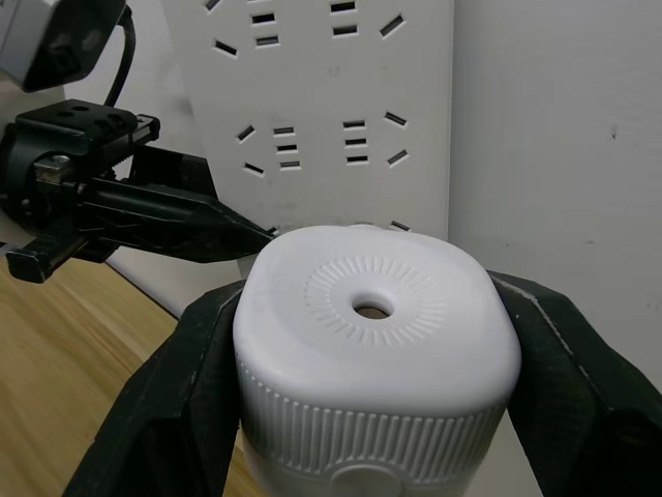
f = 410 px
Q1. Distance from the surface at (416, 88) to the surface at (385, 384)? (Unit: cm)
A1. 9.7 centimetres

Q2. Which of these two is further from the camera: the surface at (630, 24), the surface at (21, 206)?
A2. the surface at (21, 206)

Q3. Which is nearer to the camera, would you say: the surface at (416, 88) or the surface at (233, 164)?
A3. the surface at (416, 88)

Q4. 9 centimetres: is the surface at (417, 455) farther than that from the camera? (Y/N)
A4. N

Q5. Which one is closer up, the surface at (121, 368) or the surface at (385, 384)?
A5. the surface at (385, 384)

